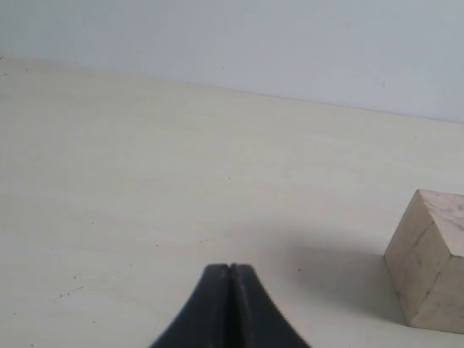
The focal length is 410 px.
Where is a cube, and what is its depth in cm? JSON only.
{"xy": [443, 252], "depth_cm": 28.6}
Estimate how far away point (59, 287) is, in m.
0.323
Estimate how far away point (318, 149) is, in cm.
54.5
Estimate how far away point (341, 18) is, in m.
0.597
